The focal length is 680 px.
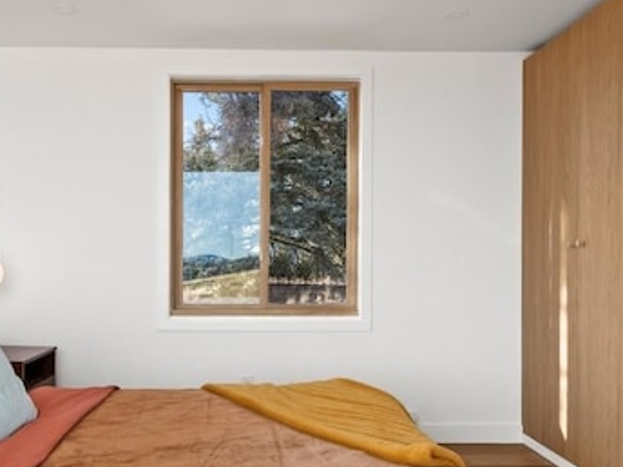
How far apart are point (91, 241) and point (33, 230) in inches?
14.4

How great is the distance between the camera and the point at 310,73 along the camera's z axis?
442cm

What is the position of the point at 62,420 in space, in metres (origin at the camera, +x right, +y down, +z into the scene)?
(-0.94, 0.71, 2.48)

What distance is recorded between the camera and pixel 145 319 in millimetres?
4235

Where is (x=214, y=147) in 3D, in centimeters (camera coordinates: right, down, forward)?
(-64, -56, 451)

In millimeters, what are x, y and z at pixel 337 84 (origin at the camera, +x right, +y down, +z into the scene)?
(162, -966, 4556)

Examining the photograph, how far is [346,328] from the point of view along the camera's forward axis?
4340mm

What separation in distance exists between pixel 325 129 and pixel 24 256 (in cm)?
209

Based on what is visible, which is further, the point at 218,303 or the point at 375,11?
the point at 218,303

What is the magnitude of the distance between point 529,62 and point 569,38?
0.51m

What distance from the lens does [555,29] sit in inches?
163

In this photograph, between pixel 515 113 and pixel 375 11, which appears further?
pixel 515 113

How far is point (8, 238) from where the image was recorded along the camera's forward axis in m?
4.17

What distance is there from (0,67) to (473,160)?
119 inches

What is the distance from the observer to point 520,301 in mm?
4450

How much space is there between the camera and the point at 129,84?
4.30 meters

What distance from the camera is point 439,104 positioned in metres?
4.47

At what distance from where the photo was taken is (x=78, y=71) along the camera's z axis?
427 centimetres

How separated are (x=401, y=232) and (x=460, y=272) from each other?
46 centimetres

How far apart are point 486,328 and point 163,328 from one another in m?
2.06
